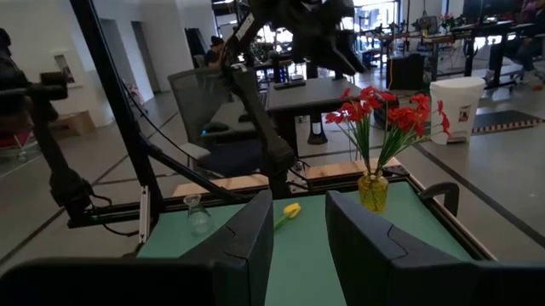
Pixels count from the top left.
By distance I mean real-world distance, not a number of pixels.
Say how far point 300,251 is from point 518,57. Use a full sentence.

A string stretched from point 300,251 to point 518,57 would measure 5.24m.

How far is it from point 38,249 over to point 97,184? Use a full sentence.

Going straight from point 38,249 to point 97,184 covers 1.08m.

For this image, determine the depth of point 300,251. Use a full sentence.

Point 300,251 lies at roughly 0.61m from the camera.

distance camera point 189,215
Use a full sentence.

Point 189,215 is at a depth of 0.71m.

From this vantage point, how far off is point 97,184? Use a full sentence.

The picture puts point 97,184 at a depth of 3.14m.

